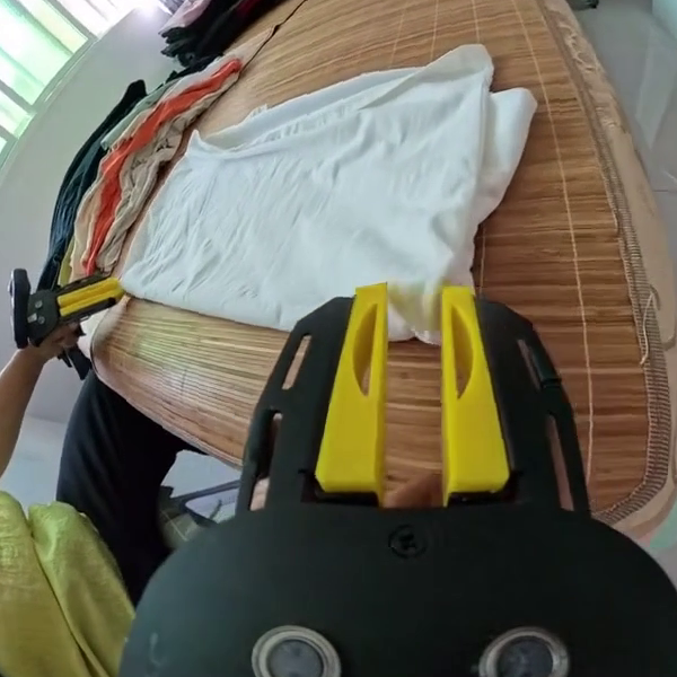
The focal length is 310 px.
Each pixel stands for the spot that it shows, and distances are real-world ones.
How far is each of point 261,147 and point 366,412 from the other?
1.568 feet

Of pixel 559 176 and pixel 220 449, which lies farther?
pixel 220 449

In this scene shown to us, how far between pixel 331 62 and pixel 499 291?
21.19 inches

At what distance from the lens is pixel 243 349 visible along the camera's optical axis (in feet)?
0.935

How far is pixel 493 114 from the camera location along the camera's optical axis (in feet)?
0.670

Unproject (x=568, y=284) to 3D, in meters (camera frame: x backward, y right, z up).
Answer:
(-0.164, 0.148, 0.032)

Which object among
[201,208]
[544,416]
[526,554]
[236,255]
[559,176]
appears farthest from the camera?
[201,208]

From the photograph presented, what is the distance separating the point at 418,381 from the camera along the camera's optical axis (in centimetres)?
19.0

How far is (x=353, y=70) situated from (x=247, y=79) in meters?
0.412

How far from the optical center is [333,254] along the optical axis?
26.6cm

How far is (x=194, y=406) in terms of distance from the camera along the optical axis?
0.302 metres

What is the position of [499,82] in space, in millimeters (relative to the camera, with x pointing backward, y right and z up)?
(-236, 161, 279)

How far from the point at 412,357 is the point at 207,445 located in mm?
215

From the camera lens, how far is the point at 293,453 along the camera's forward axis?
0.071 m

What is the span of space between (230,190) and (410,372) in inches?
15.89

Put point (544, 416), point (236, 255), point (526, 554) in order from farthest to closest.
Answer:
point (236, 255), point (544, 416), point (526, 554)

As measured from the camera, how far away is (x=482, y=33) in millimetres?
269

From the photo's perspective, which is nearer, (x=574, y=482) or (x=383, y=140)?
(x=574, y=482)

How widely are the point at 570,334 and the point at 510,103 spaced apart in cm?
21.0

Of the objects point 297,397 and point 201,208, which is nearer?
point 297,397

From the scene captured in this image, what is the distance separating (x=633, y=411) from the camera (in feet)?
0.382

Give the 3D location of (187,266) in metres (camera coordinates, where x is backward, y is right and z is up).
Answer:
(-0.420, -0.216, 0.093)

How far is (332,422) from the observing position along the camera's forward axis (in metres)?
0.075
